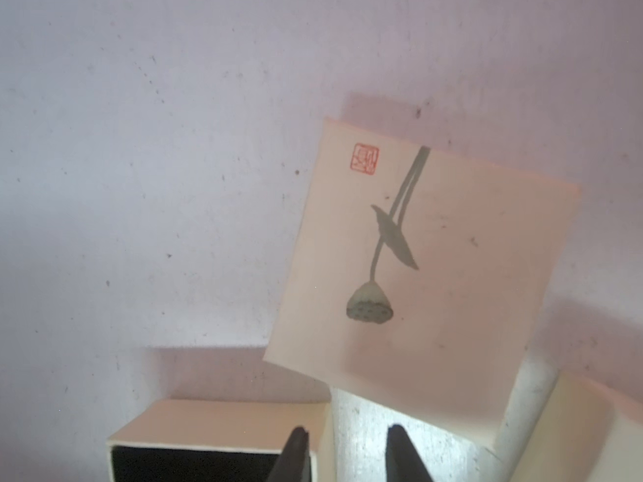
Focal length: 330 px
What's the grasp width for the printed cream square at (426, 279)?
roughly 3.4 inches
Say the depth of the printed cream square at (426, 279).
roughly 4.5 inches
